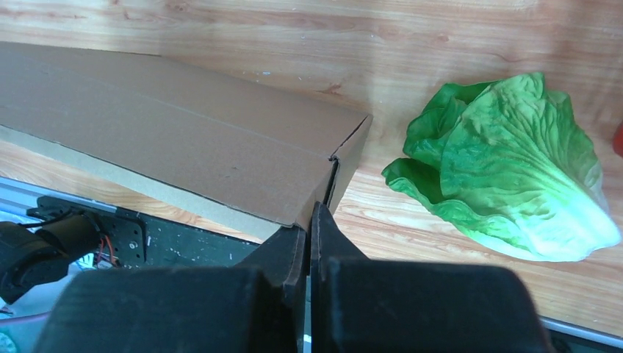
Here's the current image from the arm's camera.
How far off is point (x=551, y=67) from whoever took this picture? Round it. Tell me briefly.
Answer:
Roughly 27cm.
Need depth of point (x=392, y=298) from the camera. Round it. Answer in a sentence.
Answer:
I'd estimate 3cm.
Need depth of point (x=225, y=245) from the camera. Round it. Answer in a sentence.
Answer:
That's 42cm.
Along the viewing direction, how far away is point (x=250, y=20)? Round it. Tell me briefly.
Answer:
Somewhere near 33cm.
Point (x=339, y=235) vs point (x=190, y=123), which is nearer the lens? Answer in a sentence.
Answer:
That would be point (x=339, y=235).
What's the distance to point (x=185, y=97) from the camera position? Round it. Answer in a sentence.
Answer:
It's about 21cm away.
